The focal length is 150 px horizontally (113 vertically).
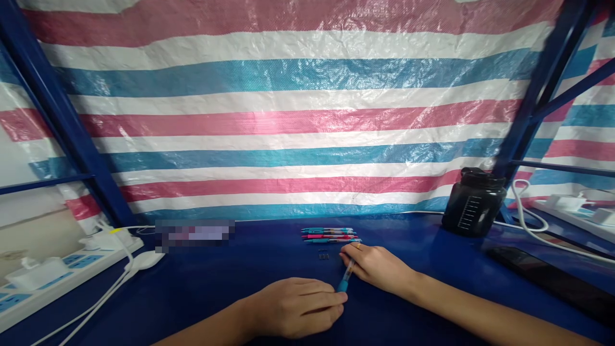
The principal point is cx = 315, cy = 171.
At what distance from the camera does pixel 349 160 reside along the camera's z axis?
0.490 m

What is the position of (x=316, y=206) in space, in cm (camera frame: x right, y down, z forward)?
(0.2, 16.9, 55.7)

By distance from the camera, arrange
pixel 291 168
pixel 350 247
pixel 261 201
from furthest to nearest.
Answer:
1. pixel 261 201
2. pixel 291 168
3. pixel 350 247

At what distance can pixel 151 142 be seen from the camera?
45.3cm

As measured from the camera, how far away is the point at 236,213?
1.860ft

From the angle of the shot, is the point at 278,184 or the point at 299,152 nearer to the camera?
the point at 299,152

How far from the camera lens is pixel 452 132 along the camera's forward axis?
1.390ft

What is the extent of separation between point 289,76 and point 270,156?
27.0cm

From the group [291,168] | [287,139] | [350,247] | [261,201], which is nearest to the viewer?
[350,247]

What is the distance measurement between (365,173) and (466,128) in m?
0.308

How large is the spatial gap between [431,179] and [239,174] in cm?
62.3

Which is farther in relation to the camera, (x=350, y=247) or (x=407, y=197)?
(x=407, y=197)

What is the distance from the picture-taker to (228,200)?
550 mm

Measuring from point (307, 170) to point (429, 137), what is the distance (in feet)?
1.262

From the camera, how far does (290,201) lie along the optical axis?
55.9 centimetres

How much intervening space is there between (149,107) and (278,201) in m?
0.518

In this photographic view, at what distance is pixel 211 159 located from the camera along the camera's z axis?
502 millimetres

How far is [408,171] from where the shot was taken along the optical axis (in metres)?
0.477

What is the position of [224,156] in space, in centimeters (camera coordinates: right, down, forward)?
(-28.9, -6.4, 48.6)

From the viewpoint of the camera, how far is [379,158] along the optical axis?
495mm

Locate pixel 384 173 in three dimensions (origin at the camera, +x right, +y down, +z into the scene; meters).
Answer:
(0.218, 0.009, 0.491)

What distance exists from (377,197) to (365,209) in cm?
7.5

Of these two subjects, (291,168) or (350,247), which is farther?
(291,168)
